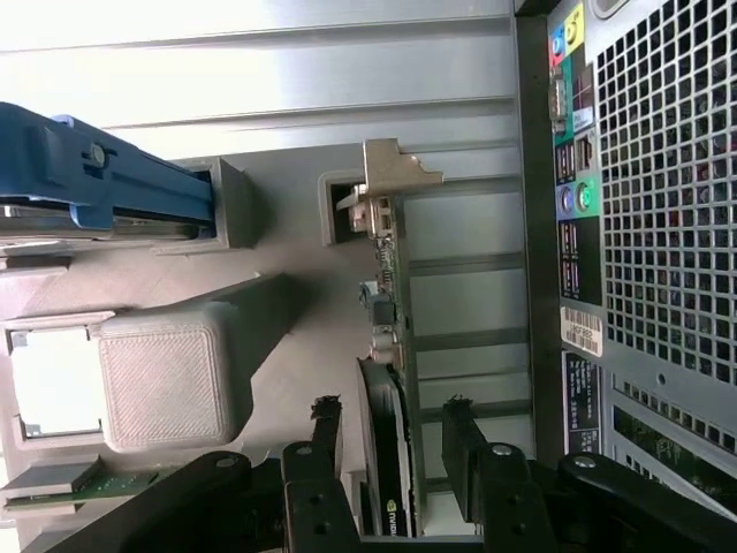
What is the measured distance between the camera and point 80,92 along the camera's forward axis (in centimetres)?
22.8

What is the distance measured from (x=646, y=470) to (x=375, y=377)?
0.423 ft

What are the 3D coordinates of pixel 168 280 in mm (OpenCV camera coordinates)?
(-100, -1, 227)

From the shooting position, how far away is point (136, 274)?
8.93 inches

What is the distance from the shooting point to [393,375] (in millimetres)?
165

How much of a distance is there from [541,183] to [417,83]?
7.9 centimetres

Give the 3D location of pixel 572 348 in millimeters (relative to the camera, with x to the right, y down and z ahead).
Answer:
(97, 31, 213)

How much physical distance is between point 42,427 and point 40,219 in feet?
0.57

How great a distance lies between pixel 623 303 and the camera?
16.9cm

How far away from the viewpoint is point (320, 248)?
0.745 ft

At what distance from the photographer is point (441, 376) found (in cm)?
24.1

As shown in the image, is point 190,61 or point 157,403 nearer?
point 157,403

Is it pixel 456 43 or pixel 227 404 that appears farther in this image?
pixel 456 43

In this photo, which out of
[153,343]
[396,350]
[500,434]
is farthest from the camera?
[500,434]

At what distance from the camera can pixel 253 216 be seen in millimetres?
225

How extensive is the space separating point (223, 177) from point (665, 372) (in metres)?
0.18

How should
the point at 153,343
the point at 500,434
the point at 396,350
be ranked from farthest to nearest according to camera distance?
the point at 500,434
the point at 396,350
the point at 153,343

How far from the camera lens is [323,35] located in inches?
8.83

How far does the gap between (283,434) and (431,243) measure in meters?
0.12

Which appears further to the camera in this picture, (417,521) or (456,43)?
(456,43)

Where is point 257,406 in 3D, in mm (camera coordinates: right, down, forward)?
(-56, 64, 233)

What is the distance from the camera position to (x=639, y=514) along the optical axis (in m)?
0.09

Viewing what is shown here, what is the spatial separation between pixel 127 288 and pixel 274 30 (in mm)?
149
